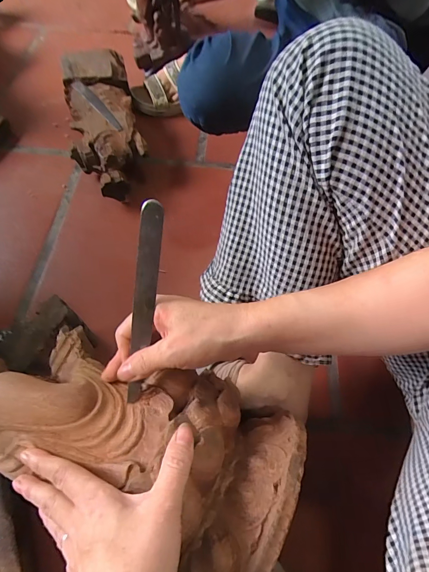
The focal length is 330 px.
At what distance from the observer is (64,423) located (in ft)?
0.89

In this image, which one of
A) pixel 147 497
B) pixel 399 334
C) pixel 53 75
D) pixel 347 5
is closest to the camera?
pixel 147 497

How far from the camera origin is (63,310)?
1.409 ft

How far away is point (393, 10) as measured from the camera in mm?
562

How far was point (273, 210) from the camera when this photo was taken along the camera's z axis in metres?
0.31

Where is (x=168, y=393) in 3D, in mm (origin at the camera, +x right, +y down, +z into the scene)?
(-43, 99, 302)

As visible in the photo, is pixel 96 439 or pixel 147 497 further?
pixel 96 439

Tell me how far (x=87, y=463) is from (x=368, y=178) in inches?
12.98

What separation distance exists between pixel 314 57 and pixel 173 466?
0.33m

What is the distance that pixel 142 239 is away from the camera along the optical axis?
257mm

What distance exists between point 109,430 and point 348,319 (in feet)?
0.72

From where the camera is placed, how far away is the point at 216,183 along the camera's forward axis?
27.67 inches

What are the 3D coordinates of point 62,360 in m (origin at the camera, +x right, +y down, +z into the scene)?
(-0.156, 0.077, 0.338)

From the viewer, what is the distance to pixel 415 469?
0.32 metres

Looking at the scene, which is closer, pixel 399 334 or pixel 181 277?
pixel 399 334

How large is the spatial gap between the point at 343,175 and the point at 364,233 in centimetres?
5.7

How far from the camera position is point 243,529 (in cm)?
24.5

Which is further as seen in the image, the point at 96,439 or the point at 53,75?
the point at 53,75

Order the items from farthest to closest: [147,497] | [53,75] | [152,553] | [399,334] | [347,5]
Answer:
[53,75]
[347,5]
[399,334]
[147,497]
[152,553]

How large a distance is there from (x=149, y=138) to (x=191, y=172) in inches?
4.67

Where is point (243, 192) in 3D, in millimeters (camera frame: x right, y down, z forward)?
(31, -99, 347)

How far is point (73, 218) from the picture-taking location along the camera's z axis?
0.63 meters

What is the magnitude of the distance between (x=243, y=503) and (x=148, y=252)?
212mm
